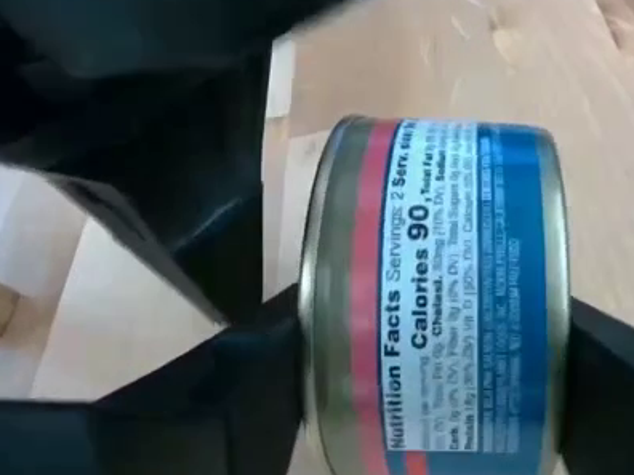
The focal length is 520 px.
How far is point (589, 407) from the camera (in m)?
0.082
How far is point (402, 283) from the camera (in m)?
0.083
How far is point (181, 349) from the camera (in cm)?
17.5
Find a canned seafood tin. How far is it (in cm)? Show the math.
Location: (434, 301)
Edges: (303, 300), (567, 304)
Size in the image = sqrt((567 - 303)^2 + (304 - 300)^2) = 264 px
Real size ≈ 4.3 cm
Depth = focal length * real size / size in the image = 520 * 4.3 / 264 = 8.5 cm
